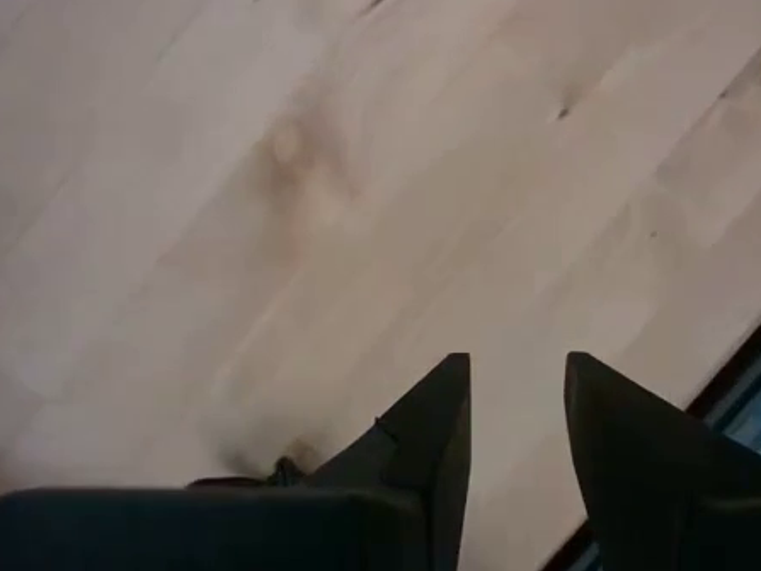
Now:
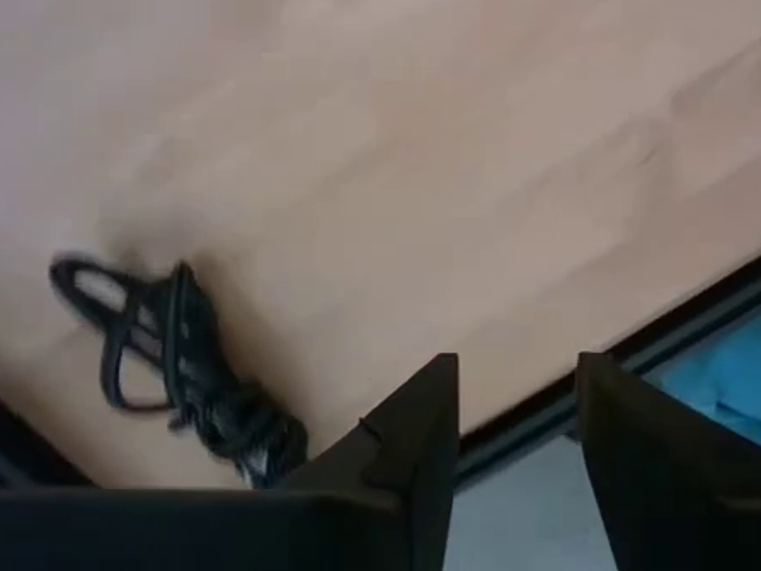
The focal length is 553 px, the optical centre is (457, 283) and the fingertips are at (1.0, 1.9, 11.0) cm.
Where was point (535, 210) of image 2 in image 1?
[567, 306]
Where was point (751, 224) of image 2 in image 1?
out of view
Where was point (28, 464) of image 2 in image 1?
out of view
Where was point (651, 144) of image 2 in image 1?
[653, 219]
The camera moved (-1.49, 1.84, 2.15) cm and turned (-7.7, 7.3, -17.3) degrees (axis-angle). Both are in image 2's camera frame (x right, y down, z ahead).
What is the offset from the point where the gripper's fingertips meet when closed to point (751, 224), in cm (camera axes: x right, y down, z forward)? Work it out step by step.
Match in image 1: out of view, so can't triangulate
Depth ≈ 25.6 cm
Right of the camera = (x - centre x) · depth / focal length = (751 - 457) · 25.6 / 553 = 13.6 cm
Down from the camera = (y - centre y) · depth / focal length = (224 - 283) · 25.6 / 553 = -2.7 cm
From the fingertips = (right, down, depth) - fingertips = (13.6, -2.7, 25.6) - (1.0, 1.9, 11.0) = (12.6, -4.6, 14.6) cm
If I closed now, would that point be between the fingertips? no
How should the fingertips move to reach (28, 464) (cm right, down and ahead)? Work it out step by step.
Match in image 1: out of view, so can't triangulate
Depth ≈ 21.8 cm
Right of the camera ≈ -17.2 cm
Down from the camera ≈ 7.3 cm
From the fingertips = (right, down, depth) - fingertips = (-17.2, 7.3, 21.8) - (1.0, 1.9, 11.0) = (-18.2, 5.4, 10.8) cm
If I closed now, would that point be between the fingertips? no
